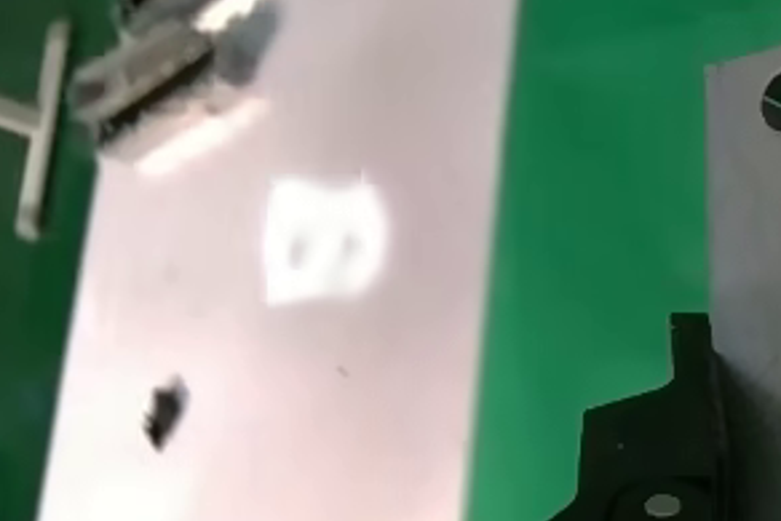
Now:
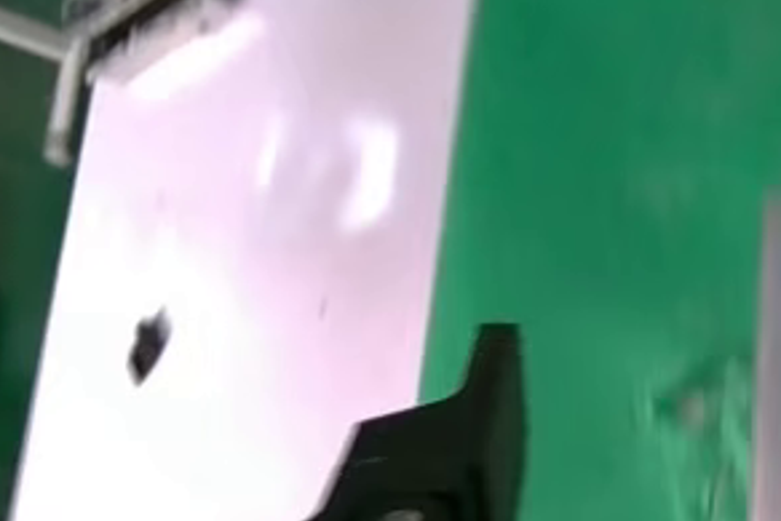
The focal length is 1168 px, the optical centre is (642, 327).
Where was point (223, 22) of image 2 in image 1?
[232, 103]
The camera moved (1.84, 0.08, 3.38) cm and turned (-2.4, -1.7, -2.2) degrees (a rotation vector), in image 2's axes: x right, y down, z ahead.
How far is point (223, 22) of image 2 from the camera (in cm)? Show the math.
In image 1: (232, 103)
Lens distortion: small
Corrected for the turn = (232, 103) rotated by (2.4, 1.7, 2.2) degrees = (277, 39)
Disparity in x = 277 - 223 = 54 px
Pixels from centre = 277 - 642 = -365 px
Depth = (focal length * move right - pixels from centre * move ahead) / disparity = (1168 * 1.84 - (-365) * 3.38) / 54 = (2149.12 - (-1233.7)) / 54 = 3382.82 / 54 = 62.6 cm
